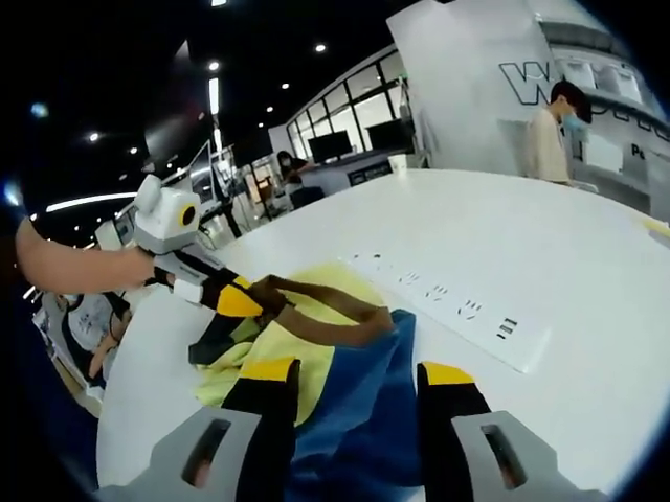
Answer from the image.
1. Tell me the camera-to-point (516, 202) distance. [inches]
14.5
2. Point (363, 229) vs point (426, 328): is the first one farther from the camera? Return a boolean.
True
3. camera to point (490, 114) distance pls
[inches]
57.7
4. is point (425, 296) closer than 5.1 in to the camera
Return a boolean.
False
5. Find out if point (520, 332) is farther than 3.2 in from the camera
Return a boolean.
True
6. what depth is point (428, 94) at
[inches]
69.3
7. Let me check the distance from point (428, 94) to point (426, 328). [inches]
101.1
